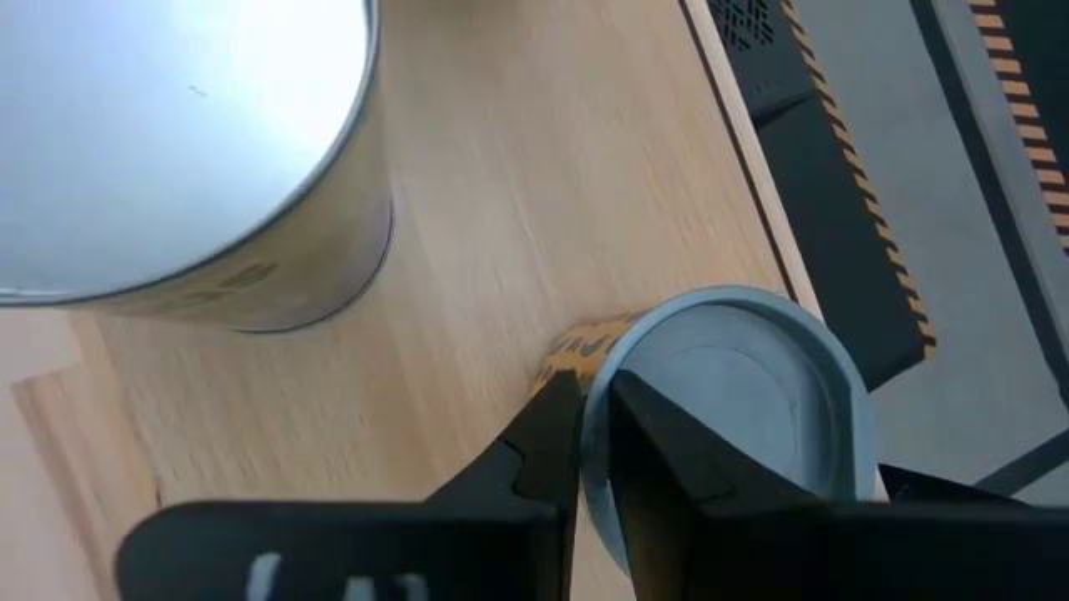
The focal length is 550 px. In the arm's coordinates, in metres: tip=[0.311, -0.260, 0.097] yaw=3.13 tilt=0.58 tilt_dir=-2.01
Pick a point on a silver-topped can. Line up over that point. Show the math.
Silver-topped can: pixel (167, 151)
Going straight down, the gripper lands at: (525, 397)
Offset right in the picture ~ -0.064 m
Offset up in the picture ~ 0.026 m
Picture right, in the arm's axes = (cos(yaw), sin(yaw)) = (cos(3.13), sin(3.13)) = (-1.000, 0.012)
Picture up, in the arm's axes = (-sin(yaw), cos(yaw)) = (-0.012, -1.000)
Move = offset right * picture right + offset up * picture up = -0.064 * (-1.000, 0.012) + 0.026 * (-0.012, -1.000) = (0.064, -0.027) m
Target = tip + move = (0.311, -0.260) + (0.064, -0.027) = (0.375, -0.287) m
Distance to move = sqrt(0.064**2 + (-0.027)**2) = 0.069 m
Lined up before moving (within 0.02 m)? 0.069 >= 0.02, so no
